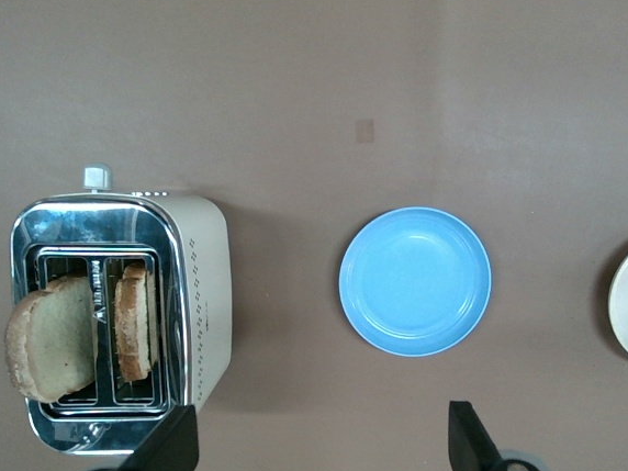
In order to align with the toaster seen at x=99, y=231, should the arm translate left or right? left
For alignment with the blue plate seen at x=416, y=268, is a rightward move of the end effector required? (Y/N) Y
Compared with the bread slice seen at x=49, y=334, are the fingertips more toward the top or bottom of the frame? bottom
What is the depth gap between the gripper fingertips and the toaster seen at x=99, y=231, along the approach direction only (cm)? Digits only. 21.1
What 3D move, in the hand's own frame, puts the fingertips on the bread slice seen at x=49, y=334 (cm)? left by 24.8, down by 2.5 and forward by 19.4
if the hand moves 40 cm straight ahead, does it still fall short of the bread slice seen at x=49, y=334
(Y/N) N
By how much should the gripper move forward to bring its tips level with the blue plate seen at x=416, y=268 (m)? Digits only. 0.404
